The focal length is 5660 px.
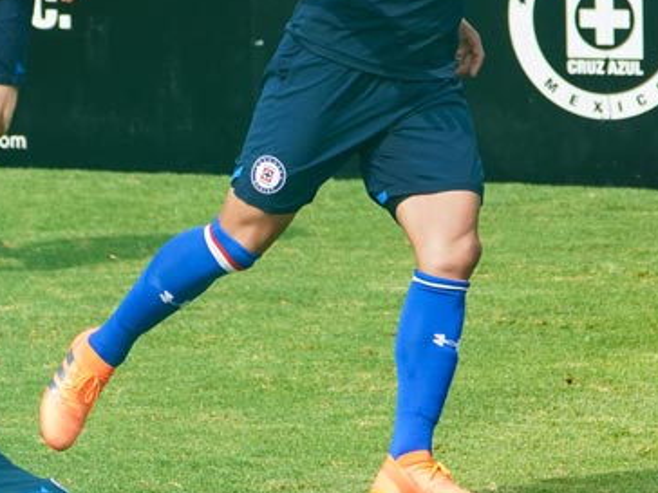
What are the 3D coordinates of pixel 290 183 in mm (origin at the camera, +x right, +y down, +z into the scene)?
(-113, -184, 16469)

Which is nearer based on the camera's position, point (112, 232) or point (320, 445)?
point (320, 445)

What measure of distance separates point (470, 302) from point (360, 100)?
5.14 m

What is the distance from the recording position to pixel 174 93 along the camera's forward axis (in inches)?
1046

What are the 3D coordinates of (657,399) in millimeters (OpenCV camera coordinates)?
(1089, 510, 18781)

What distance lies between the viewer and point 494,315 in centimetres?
2125

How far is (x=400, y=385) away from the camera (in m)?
15.9

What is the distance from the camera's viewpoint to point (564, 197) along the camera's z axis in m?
25.5

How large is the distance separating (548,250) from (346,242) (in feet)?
3.09

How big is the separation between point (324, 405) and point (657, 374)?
4.84 ft

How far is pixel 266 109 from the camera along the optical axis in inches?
659

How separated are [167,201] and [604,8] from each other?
2.16 metres

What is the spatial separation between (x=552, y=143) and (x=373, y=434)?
26.8ft

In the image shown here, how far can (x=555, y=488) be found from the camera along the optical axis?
16598 mm

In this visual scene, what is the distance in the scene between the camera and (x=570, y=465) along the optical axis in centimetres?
1711

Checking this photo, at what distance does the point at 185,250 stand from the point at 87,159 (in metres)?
10.3

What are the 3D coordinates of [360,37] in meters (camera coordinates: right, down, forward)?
(0.09, -0.61, 16.54)

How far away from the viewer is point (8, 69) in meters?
22.8

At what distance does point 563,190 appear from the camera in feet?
84.5
